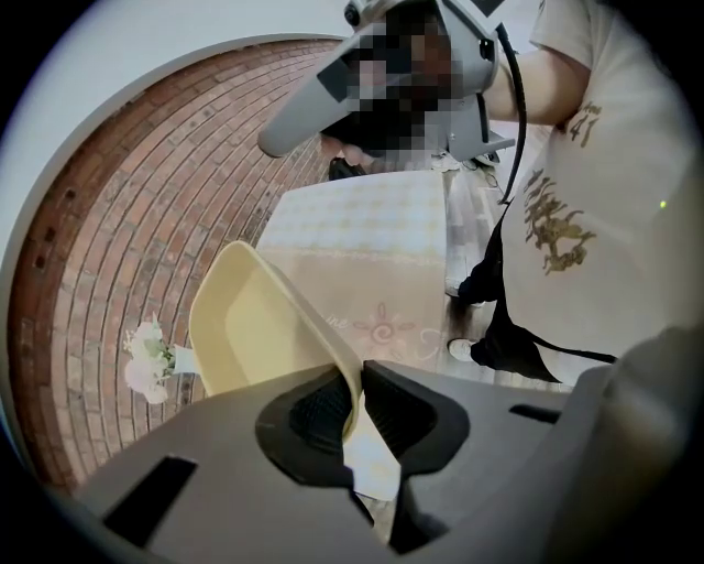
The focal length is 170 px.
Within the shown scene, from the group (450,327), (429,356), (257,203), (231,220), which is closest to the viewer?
(429,356)

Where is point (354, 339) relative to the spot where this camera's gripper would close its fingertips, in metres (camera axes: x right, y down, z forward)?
(-0.005, 0.066, 0.215)

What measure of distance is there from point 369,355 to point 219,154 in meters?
0.888

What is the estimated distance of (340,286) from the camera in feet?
1.249

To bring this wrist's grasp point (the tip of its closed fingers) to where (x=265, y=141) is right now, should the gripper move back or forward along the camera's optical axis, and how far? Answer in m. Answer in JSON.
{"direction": "back", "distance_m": 0.025}

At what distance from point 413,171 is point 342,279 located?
39.5cm

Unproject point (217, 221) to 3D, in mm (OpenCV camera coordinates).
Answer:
(-539, -233, 536)

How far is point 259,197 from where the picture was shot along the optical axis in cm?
69.8

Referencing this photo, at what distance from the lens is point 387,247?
1.231 ft

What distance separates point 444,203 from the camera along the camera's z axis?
14.39 inches

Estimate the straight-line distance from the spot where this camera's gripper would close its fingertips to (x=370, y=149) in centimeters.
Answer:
15.6

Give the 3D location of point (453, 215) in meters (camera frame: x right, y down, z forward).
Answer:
(0.795, -0.517, 1.159)

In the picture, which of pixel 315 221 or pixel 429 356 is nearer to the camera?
pixel 429 356

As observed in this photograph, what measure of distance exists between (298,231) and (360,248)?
0.753ft

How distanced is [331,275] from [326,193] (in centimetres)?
32.2

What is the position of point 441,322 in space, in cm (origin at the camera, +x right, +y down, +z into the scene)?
(16.2, 7.7, 28.2)

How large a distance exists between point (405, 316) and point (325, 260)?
0.241 m

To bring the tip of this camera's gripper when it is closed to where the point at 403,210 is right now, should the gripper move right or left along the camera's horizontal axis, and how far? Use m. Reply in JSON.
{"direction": "right", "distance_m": 0.119}

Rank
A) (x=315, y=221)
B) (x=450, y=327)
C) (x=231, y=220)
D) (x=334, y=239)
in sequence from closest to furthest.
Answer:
(x=334, y=239)
(x=315, y=221)
(x=231, y=220)
(x=450, y=327)

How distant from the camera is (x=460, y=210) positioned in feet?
3.786

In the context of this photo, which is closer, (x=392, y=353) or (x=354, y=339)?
(x=392, y=353)

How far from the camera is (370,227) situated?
0.414 metres

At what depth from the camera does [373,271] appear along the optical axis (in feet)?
1.200

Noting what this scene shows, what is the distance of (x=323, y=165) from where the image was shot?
3.757 ft

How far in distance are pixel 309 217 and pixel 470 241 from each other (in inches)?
44.01

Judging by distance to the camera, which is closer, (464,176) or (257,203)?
(257,203)

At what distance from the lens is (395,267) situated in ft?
1.154
